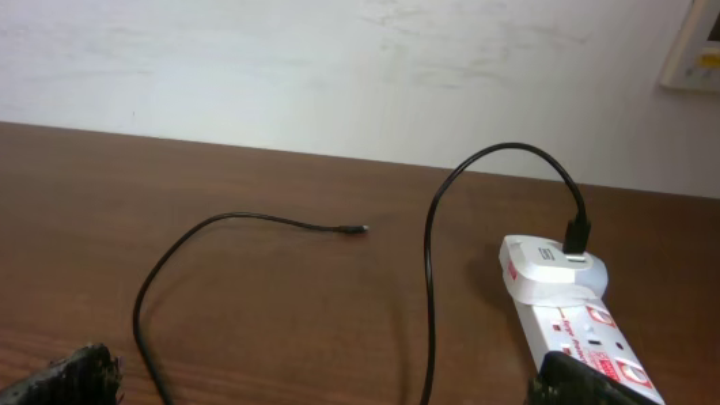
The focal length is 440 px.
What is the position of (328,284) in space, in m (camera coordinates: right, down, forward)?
(-0.028, 0.072, 0.383)

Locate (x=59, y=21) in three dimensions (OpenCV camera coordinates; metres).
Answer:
(-0.397, -0.240, 0.553)

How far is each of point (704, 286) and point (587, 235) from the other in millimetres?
193

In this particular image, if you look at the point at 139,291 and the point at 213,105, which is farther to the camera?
the point at 213,105

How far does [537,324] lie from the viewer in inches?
13.08

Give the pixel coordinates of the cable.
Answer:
(158, 265)

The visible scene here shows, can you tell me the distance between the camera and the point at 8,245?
0.380 m

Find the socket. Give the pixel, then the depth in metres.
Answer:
(584, 332), 0.326 metres

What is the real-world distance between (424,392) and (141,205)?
34.9 centimetres

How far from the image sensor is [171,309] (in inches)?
13.19

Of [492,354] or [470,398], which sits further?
[492,354]

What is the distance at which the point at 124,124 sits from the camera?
61.8 cm

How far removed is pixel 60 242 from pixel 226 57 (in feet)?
1.005

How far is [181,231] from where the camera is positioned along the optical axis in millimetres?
429

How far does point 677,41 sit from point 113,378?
0.647 m

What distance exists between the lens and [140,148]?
589 mm

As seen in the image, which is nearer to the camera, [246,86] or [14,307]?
[14,307]

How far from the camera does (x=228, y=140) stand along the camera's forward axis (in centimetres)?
62.3

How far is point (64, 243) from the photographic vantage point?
392 mm
